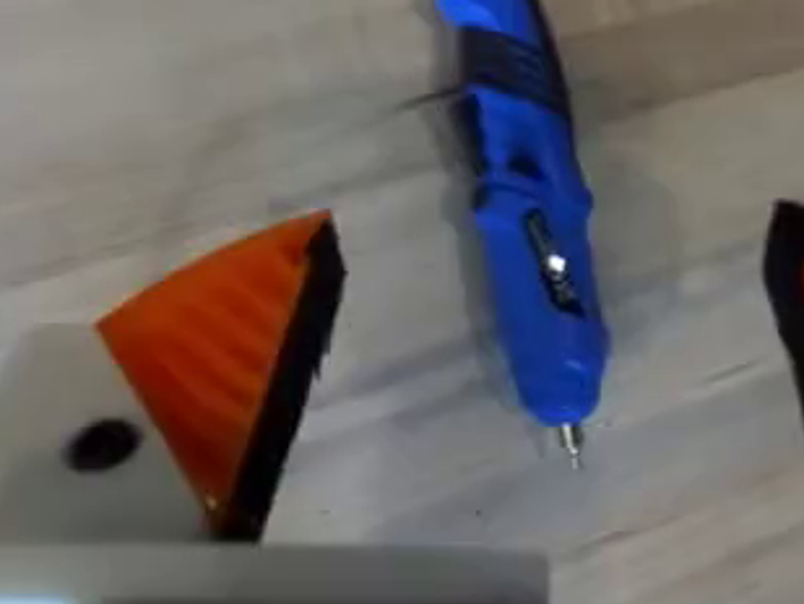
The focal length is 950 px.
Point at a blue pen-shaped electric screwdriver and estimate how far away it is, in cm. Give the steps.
Position in the image: (532, 204)
Endpoints: (479, 226), (592, 204)
Size in the image = √((592 - 479)² + (226 - 204)²) = 115 px
True size ≈ 5.1 cm
Distance from the camera = focal length × true size / size in the image = 950 × 5.1 / 115 = 42.1 cm
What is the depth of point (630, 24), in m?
0.475
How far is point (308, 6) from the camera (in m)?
0.432
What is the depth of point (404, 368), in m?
0.434
